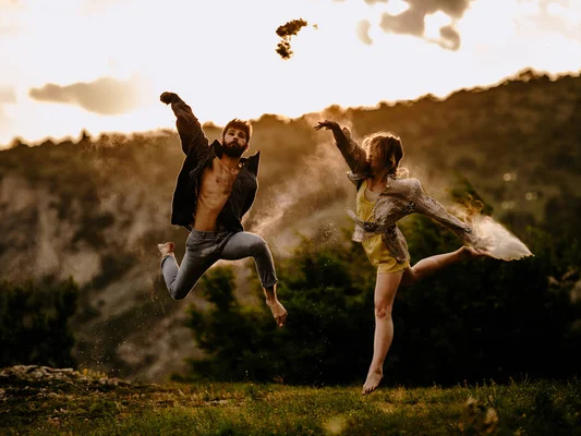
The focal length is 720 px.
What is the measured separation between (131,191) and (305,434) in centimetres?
6880

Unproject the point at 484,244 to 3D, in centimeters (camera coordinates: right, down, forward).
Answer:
(245, 34, 916)

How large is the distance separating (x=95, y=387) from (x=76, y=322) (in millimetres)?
56368

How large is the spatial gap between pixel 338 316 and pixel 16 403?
13967mm

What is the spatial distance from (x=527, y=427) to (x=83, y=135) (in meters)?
43.8

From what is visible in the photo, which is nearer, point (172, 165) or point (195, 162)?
point (195, 162)

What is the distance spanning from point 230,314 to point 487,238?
68.1 feet

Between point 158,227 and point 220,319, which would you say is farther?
point 158,227

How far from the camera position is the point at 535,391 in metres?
8.69

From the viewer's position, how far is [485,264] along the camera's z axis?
30.3 meters

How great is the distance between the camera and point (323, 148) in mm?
19068

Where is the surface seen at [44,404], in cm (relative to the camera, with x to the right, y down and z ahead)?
(-397, 302, 1157)

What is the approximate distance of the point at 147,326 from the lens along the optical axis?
220 ft

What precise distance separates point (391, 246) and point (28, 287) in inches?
1002

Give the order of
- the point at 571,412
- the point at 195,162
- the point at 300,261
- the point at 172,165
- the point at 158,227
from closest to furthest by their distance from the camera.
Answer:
the point at 571,412, the point at 195,162, the point at 300,261, the point at 172,165, the point at 158,227

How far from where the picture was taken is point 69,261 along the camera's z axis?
69328 mm

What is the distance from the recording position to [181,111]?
27.9 ft

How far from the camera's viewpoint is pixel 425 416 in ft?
25.3

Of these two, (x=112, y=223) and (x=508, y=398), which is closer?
(x=508, y=398)

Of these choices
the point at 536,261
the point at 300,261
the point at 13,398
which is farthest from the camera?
the point at 536,261

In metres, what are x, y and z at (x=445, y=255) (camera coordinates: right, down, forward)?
(1.92, 0.47, 8.98)

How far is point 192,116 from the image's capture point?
8634mm

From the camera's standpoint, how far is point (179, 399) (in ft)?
37.8
